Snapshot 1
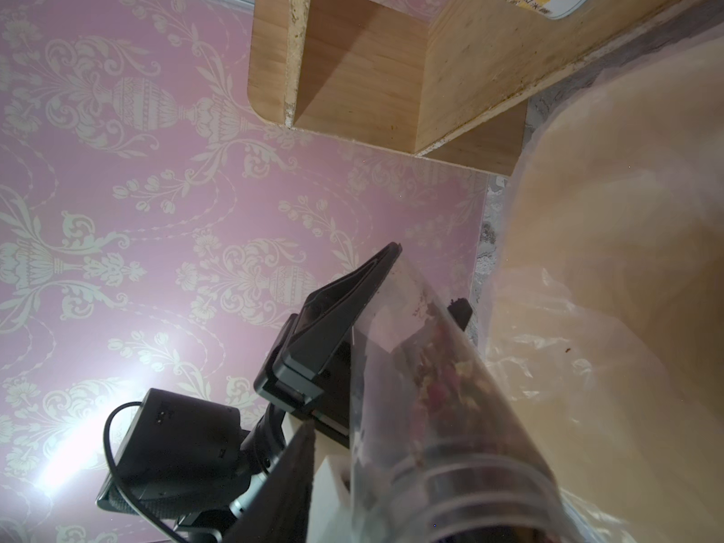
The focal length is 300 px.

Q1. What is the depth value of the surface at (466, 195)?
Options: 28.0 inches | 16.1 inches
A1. 28.0 inches

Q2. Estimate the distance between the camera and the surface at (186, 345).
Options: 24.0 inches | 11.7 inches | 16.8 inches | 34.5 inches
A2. 24.0 inches

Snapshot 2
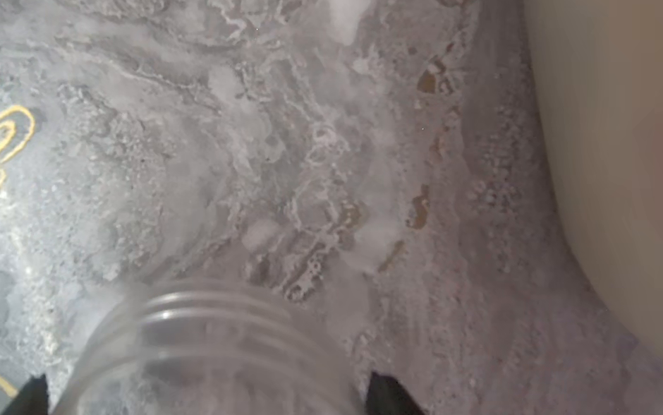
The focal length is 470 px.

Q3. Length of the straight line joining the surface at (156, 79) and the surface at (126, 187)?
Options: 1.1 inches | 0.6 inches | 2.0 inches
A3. 1.1 inches

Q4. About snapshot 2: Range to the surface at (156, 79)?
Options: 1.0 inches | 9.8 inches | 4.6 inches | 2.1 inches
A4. 4.6 inches

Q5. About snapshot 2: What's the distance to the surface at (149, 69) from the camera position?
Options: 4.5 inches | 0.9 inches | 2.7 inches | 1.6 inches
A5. 4.5 inches

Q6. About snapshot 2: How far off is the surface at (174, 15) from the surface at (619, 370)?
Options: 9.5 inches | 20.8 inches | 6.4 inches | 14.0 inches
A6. 6.4 inches

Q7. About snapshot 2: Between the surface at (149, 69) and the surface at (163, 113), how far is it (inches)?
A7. 0.5 inches.

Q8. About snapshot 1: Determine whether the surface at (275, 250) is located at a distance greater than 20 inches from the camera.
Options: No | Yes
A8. Yes

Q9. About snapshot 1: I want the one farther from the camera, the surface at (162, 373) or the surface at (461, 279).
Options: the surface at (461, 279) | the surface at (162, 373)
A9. the surface at (461, 279)

